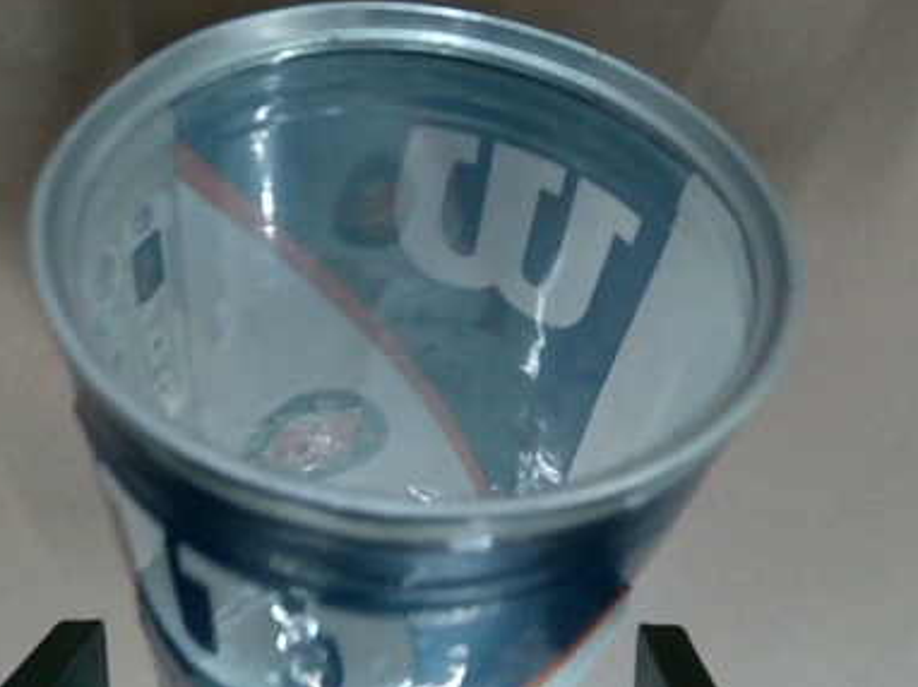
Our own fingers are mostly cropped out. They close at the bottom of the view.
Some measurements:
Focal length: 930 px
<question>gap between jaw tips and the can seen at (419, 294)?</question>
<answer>69 mm</answer>
